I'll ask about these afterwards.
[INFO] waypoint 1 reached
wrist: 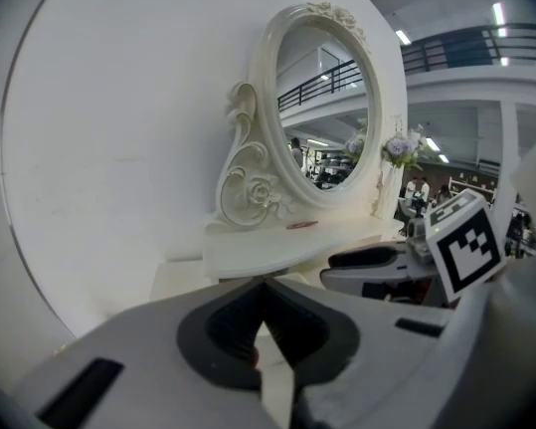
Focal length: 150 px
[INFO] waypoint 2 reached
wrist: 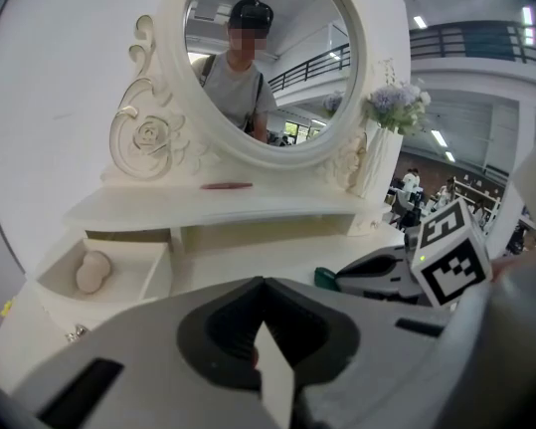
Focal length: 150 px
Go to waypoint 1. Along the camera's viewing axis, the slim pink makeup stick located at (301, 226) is 41.4 cm out.
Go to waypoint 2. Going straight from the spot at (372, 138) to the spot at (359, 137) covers 4.1 cm.
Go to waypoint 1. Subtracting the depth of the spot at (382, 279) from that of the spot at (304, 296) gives -5.2 cm.
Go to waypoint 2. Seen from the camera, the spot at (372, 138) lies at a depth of 36.5 cm.
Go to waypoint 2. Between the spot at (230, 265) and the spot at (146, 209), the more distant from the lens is the spot at (230, 265).
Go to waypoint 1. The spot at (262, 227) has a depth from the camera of 36.9 cm.
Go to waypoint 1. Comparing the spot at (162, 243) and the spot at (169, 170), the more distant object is the spot at (162, 243).
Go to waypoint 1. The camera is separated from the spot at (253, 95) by 24.7 cm.
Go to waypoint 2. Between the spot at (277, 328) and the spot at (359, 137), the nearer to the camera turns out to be the spot at (277, 328).
